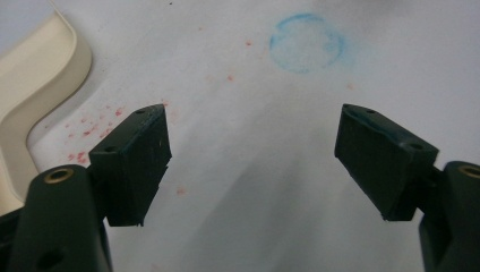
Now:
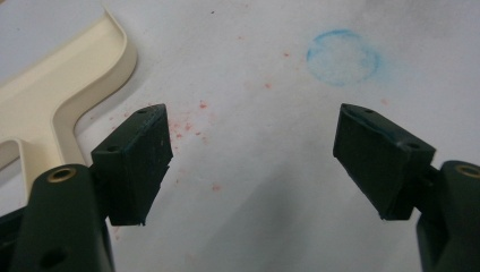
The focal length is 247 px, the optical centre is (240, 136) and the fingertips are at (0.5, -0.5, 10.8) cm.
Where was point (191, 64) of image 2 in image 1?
[150, 60]
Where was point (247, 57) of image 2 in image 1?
[208, 49]
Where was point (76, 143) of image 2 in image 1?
[29, 155]
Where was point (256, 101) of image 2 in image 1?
[219, 95]
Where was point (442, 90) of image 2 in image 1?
[407, 70]
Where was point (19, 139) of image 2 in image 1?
out of view
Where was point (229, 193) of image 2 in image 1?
[194, 195]
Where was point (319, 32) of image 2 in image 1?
[282, 17]
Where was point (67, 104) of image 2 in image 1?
[15, 113]
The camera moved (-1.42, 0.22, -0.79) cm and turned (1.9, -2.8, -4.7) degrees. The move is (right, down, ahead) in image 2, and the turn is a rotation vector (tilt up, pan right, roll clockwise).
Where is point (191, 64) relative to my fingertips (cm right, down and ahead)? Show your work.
In image 1: (150, 60)
Lens distortion: small
With the camera's turn undone = (150, 60) rotated by (-1.9, 2.8, 4.7) degrees = (170, 64)
Shift in x = 170 - 191 = -21 px
Pixels from centre = 170 - 240 = -70 px
Depth = (focal length · move right - pixels from centre · move ahead) / shift = (247 · (-1.42) - (-70) · (-0.79)) / (-21) = (-350.74 - 55.3) / (-21) = -406.04 / (-21) = 19.3 cm
Right of the camera = (x - centre x) · depth / focal length = (191 - 240) · 19.3 / 247 = -3.8 cm
Down from the camera = (y - centre y) · depth / focal length = (64 - 136) · 19.3 / 247 = -5.6 cm
Offset = (right, down, depth) - fingertips = (-3.8, -5.6, 19.3) - (0.5, -0.5, 10.8) = (-4.3, -5.1, 8.5) cm
Is that point where the fingertips would close? no
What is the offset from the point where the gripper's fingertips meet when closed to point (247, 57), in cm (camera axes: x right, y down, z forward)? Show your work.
In image 1: (208, 49)
Lens distortion: small
With the camera's turn undone = (208, 49) rotated by (-1.9, 2.8, 4.7) degrees = (227, 57)
Shift in x = 227 - 247 = -20 px
Pixels from centre = 227 - 240 = -13 px
Depth = (focal length · move right - pixels from centre · move ahead) / shift = (247 · (-1.42) - (-13) · (-0.79)) / (-20) = (-350.74 - 10.27) / (-20) = -361.01 / (-20) = 18.1 cm
Right of the camera = (x - centre x) · depth / focal length = (247 - 240) · 18.1 / 247 = 0.5 cm
Down from the camera = (y - centre y) · depth / focal length = (57 - 136) · 18.1 / 247 = -5.8 cm
Offset = (right, down, depth) - fingertips = (0.5, -5.8, 18.1) - (0.5, -0.5, 10.8) = (0.0, -5.3, 7.3) cm
Is that point where the fingertips would close? no
